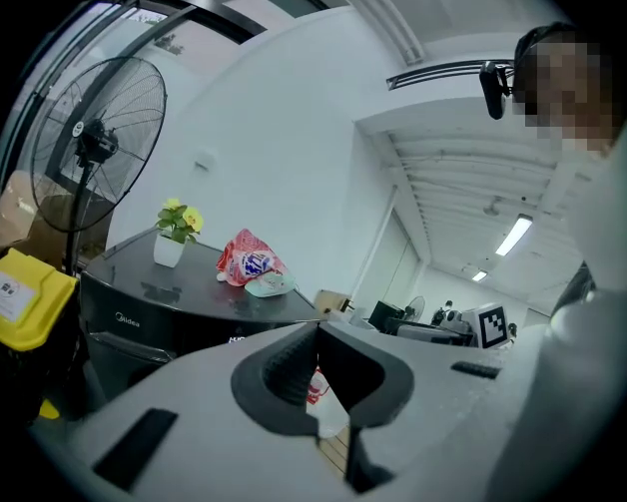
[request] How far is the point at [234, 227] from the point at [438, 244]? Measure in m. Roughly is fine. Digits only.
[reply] 4.9
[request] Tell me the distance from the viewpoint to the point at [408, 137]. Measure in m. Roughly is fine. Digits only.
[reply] 1.4
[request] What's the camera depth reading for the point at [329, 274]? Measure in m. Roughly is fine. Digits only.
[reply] 1.6
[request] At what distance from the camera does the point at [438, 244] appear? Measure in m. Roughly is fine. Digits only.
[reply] 3.6
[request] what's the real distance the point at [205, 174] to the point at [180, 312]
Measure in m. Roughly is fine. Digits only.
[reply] 0.9
